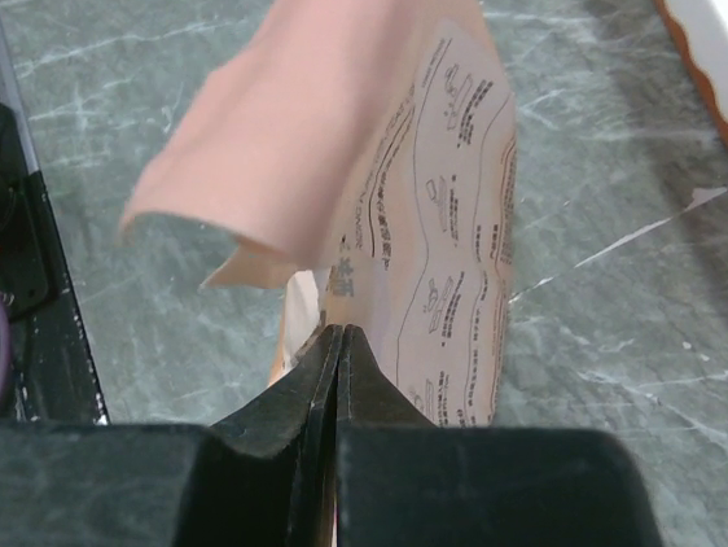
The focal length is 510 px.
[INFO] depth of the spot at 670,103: 0.32 m
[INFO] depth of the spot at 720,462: 0.27 m
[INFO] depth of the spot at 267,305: 0.35 m
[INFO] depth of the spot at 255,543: 0.05 m
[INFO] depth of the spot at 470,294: 0.23 m
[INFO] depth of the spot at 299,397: 0.09 m
